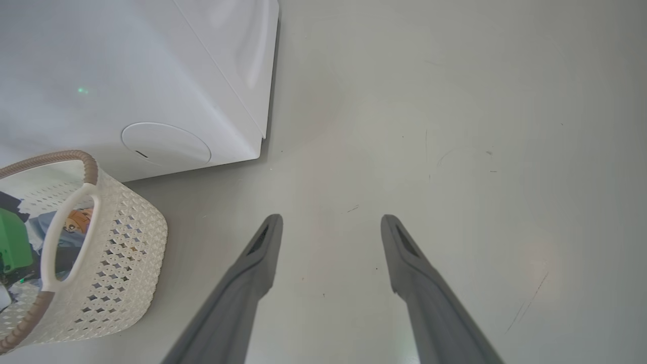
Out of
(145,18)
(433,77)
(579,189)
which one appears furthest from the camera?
(433,77)

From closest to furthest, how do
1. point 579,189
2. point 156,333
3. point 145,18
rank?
1. point 145,18
2. point 579,189
3. point 156,333

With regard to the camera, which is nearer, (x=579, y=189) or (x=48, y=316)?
(x=48, y=316)

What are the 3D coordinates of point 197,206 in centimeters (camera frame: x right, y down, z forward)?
(-19.9, 4.2, 39.6)

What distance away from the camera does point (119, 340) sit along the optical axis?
0.324m

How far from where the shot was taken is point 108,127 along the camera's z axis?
292mm

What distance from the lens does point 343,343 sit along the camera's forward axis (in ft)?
0.836

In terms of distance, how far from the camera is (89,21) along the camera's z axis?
181mm

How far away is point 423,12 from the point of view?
1.589ft

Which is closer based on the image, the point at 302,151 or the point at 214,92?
the point at 214,92

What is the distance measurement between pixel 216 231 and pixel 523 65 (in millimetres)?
524

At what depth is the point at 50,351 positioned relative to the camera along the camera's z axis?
0.347 m

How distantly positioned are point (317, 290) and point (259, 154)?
8.23 inches

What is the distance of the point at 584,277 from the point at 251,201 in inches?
15.53

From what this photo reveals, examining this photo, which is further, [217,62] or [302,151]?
[302,151]

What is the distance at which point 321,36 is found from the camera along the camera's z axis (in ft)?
1.758

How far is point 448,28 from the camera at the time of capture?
1.455 feet

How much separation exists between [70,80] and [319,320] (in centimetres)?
35.1

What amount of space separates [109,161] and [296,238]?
11.88 inches

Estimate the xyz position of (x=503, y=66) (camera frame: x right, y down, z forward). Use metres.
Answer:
(0.280, -0.174, 0.370)

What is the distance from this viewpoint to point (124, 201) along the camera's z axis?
0.299 meters

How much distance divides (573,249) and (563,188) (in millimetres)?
70

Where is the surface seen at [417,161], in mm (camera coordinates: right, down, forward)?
(129, -25, 333)
